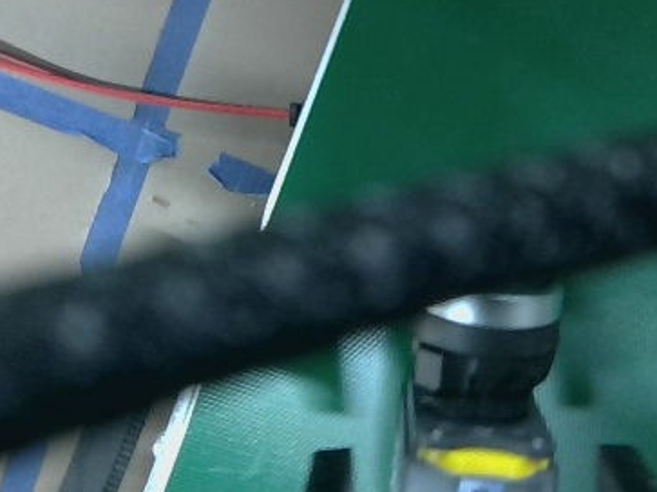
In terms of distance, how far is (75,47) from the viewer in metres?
0.247

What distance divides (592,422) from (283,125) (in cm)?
12.1

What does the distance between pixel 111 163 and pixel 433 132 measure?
11.7 centimetres

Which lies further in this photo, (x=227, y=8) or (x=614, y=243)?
(x=227, y=8)

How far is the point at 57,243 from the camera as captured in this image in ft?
0.850

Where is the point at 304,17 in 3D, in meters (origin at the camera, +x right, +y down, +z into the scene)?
(-0.007, -0.066, 0.240)

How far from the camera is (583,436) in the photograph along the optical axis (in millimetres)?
182

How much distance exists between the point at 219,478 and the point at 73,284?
2.77 inches

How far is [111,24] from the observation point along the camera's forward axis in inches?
9.65

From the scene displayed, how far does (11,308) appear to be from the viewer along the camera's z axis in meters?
0.136

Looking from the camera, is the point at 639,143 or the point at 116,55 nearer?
the point at 639,143

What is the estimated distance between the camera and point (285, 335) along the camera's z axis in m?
0.142

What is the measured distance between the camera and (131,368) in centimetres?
13.4

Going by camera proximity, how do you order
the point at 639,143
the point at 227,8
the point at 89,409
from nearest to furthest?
1. the point at 89,409
2. the point at 639,143
3. the point at 227,8

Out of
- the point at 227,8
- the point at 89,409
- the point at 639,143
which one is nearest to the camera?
the point at 89,409

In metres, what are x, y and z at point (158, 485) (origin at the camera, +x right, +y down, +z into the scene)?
(-0.037, 0.053, 0.193)

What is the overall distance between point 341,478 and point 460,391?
0.083ft

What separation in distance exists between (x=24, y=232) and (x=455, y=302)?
0.534 feet

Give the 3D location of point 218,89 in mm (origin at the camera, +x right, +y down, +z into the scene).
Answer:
(-32, -46, 246)

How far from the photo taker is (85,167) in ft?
0.833

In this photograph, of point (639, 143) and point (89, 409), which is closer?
point (89, 409)

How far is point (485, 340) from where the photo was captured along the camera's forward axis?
0.459 feet

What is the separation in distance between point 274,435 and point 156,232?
90 millimetres
